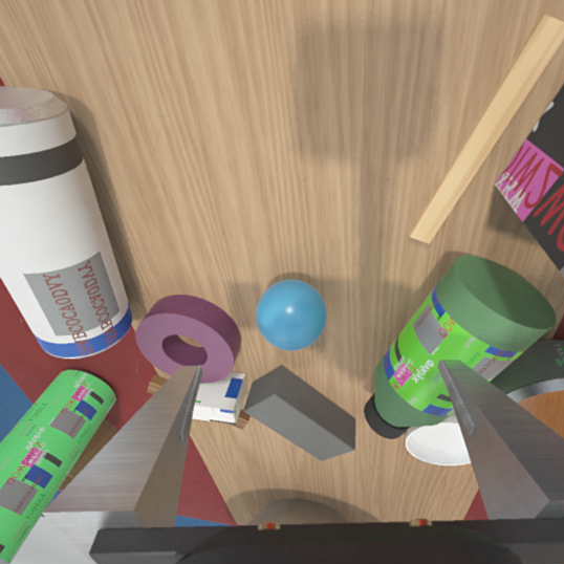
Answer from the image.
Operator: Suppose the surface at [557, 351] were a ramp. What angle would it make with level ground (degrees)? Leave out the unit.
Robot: 90
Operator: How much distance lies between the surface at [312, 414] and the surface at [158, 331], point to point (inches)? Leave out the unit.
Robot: 4.8
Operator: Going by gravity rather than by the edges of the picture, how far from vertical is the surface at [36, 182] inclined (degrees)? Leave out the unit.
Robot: 37
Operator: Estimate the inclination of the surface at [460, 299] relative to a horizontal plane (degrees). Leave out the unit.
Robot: 59
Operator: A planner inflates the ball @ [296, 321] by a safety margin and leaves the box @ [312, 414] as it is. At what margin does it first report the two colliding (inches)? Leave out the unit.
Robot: 1.9
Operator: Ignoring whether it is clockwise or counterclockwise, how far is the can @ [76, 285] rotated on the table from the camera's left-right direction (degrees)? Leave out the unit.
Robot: 87
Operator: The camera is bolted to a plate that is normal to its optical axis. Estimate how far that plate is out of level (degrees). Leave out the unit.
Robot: 38
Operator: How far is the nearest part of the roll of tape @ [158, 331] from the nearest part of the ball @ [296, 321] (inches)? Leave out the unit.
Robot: 1.3
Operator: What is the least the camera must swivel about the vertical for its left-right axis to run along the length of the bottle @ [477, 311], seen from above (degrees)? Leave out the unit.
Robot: 74
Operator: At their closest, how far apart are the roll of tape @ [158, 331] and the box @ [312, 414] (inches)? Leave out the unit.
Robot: 1.1
